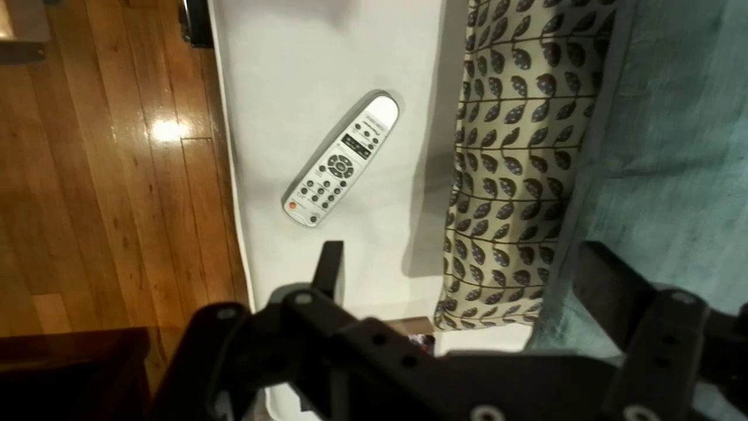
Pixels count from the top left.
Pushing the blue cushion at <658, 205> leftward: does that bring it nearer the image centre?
yes
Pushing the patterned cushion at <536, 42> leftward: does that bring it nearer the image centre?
yes
